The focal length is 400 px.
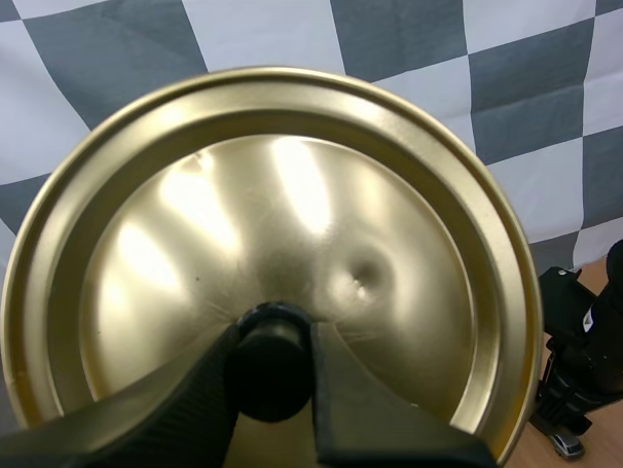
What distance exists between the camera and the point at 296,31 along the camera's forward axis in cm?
45.7

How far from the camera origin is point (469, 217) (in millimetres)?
143

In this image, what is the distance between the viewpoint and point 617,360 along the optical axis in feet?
1.017

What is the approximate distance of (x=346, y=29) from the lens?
1.521ft

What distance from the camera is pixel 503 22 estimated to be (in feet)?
1.566

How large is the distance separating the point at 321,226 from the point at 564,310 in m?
0.322

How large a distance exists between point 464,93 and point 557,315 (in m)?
0.301

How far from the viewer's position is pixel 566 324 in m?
0.349

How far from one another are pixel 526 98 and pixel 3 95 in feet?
2.033

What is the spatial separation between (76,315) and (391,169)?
130mm

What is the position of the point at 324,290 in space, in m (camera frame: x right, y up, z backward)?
(0.005, -0.021, -0.148)

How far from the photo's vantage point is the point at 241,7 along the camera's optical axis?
438 mm

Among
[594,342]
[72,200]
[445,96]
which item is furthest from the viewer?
[445,96]

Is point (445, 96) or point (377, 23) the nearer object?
point (377, 23)

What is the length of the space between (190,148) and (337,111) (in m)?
0.056

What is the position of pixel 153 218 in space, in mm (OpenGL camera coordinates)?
(-59, 6, -150)

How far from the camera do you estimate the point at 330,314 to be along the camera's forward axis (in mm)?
147

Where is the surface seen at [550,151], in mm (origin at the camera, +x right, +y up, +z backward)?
(341, 118, -562)

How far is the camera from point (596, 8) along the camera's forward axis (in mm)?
477

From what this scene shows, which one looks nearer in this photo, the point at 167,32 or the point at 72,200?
the point at 72,200

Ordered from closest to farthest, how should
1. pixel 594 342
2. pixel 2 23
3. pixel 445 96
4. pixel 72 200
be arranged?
pixel 72 200
pixel 594 342
pixel 2 23
pixel 445 96

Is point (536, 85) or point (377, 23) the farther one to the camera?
point (536, 85)

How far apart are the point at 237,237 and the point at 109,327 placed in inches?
2.35
